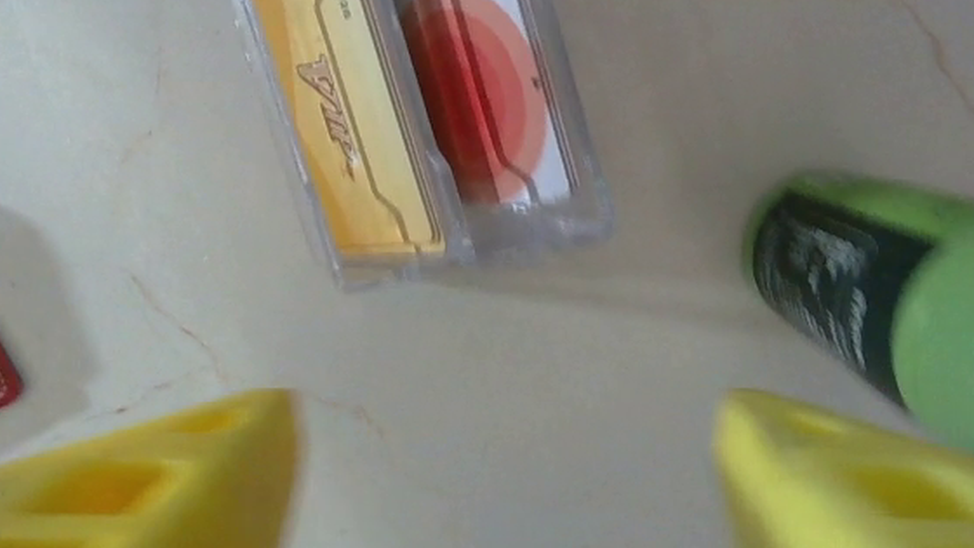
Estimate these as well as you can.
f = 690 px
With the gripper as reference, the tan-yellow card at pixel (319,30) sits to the left.
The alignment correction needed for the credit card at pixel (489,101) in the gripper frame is 0.004 meters left and 0.019 meters up.
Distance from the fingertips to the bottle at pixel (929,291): 0.088 meters.
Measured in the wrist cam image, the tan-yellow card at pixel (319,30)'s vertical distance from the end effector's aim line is 0.030 meters up.
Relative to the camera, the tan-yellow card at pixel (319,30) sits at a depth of 0.164 meters.
